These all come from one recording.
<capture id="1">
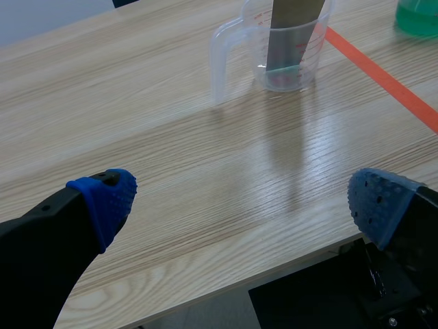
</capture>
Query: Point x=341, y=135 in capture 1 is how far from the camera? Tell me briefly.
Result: About 27.4 centimetres from the camera.
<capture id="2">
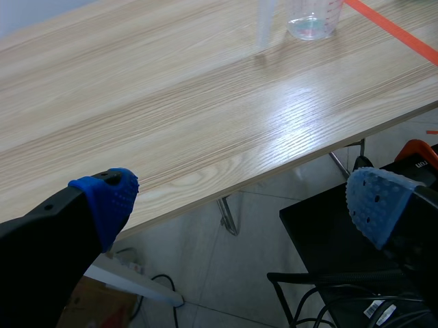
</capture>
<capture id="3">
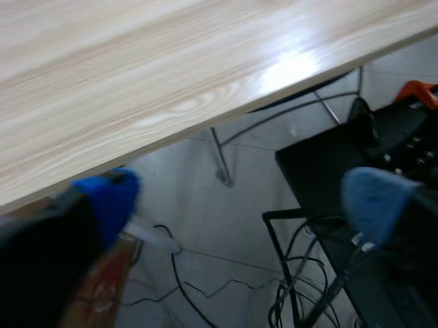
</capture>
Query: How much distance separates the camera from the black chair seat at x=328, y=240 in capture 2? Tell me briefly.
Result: 48.1 centimetres from the camera.
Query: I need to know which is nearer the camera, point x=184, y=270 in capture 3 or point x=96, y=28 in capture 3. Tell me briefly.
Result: Point x=96, y=28 in capture 3, it seems.
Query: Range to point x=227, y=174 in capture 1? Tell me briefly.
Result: Somewhere near 27.2 centimetres.
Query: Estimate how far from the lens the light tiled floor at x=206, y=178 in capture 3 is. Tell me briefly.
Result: The depth is 107.7 centimetres.
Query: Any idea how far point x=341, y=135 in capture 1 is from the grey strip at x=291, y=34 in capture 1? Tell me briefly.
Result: I get 11.0 centimetres.
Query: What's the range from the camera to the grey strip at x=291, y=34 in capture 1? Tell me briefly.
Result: Roughly 25.2 centimetres.
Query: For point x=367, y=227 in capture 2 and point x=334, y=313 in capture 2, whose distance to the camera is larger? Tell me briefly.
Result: Point x=334, y=313 in capture 2, I'd say.
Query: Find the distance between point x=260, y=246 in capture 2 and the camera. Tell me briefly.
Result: 97.8 centimetres, roughly.
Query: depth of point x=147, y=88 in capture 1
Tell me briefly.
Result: About 37.9 centimetres from the camera.
